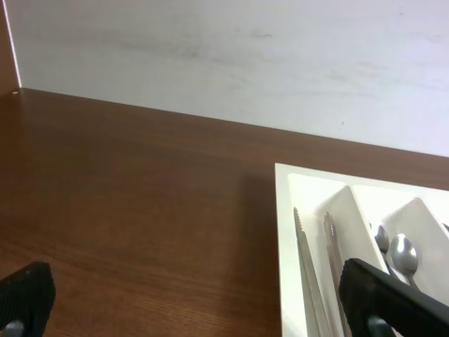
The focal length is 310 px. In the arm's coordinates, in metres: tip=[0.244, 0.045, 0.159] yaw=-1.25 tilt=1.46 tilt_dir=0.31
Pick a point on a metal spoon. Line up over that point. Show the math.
Metal spoon: pixel (402, 253)
Going straight down, the gripper lands: below the picture
Error right in the picture ≈ 0.239 m
Error up in the picture ≈ 0.166 m
Picture right, in the arm's axes = (cos(yaw), sin(yaw)) = (cos(-1.25), sin(-1.25)) = (0.315, -0.949)
Picture up, in the arm's axes = (-sin(yaw), cos(yaw)) = (0.949, 0.315)
Move = error right × picture right + error up × picture up = 0.239 × (0.315, -0.949) + 0.166 × (0.949, 0.315) = (0.233, -0.175) m
New position = tip + move = (0.244, 0.045) + (0.233, -0.175) = (0.477, -0.130) m
Distance to move = √(0.233² + (-0.175)²) = 0.291 m
Lined up to begin with (within 0.02 m)? 0.291 ≥ 0.02, so no
